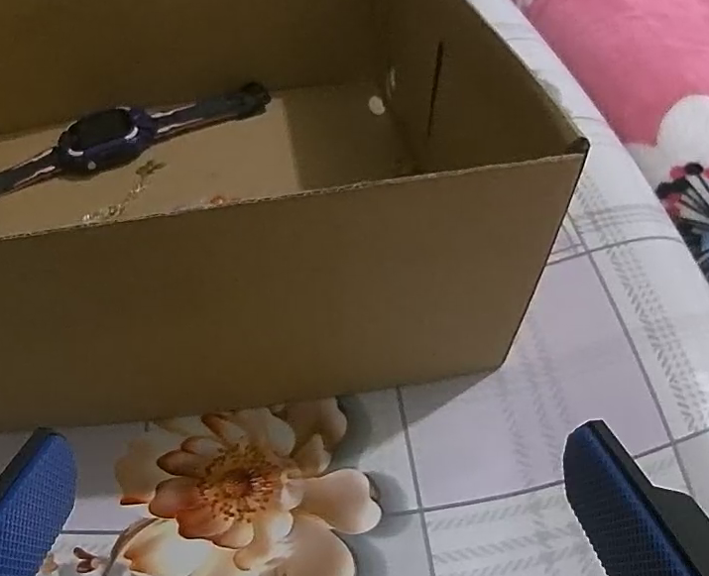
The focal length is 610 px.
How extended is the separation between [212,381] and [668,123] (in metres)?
0.296

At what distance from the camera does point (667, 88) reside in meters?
0.338

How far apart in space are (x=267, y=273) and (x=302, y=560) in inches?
4.11

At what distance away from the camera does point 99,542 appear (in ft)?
0.645

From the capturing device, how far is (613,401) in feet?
0.742

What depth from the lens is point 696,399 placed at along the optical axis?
0.217 metres

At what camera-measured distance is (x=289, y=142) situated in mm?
335

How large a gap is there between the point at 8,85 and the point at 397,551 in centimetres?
33.5

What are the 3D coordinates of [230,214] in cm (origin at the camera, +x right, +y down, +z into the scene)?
(-3.0, -1.8, 14.7)

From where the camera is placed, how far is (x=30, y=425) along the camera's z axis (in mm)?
217

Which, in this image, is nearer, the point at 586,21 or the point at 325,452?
the point at 325,452

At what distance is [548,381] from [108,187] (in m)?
0.243

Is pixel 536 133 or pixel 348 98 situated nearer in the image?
pixel 536 133

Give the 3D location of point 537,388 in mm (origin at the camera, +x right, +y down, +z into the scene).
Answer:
(74, 41, 237)

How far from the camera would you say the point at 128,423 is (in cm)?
22.9

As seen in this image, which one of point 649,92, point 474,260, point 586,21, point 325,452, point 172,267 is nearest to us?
point 172,267

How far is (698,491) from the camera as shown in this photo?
0.194 meters

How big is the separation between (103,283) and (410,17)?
0.205 metres

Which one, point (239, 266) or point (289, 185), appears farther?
point (289, 185)

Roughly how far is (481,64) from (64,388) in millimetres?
192

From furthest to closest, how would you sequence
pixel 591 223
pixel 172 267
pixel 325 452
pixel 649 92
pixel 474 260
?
1. pixel 649 92
2. pixel 591 223
3. pixel 325 452
4. pixel 474 260
5. pixel 172 267

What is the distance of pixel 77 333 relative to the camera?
174 millimetres

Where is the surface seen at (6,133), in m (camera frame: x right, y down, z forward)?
(-0.226, -0.100, 0.342)
